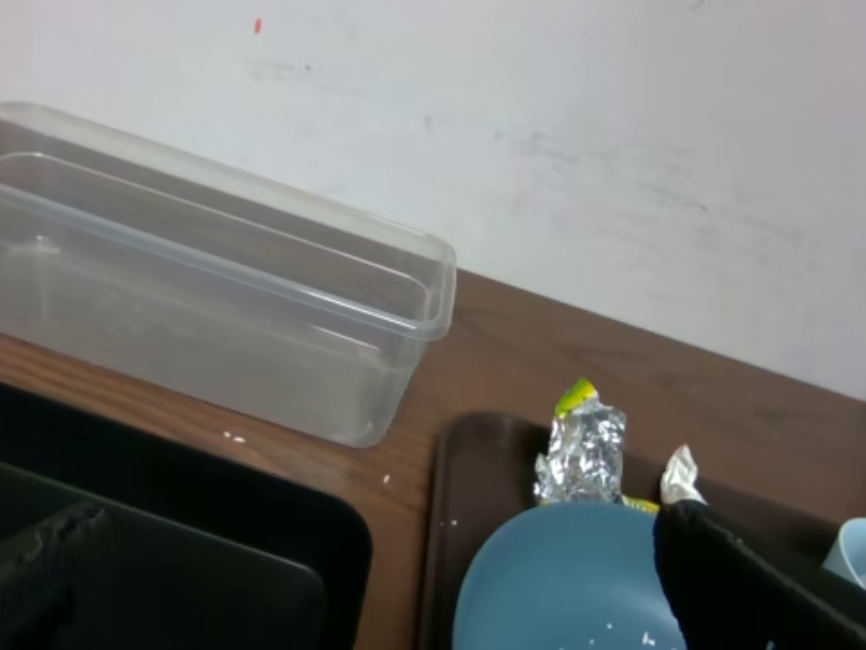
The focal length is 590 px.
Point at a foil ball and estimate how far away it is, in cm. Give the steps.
Position in the image: (581, 452)
Opposite edges: (549, 441), (623, 441)
Size in pixels = 623 - 549 = 74 px
True size ~ 4.5 cm
Distance = focal length * true size / size in pixels = 590 * 4.5 / 74 = 35.9 cm
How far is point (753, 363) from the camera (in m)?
0.644
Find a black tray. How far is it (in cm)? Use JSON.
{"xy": [208, 582], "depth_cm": 25.6}
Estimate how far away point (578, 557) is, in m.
0.287
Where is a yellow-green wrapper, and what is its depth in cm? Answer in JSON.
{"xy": [576, 392], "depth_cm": 35.6}
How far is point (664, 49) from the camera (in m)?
0.508
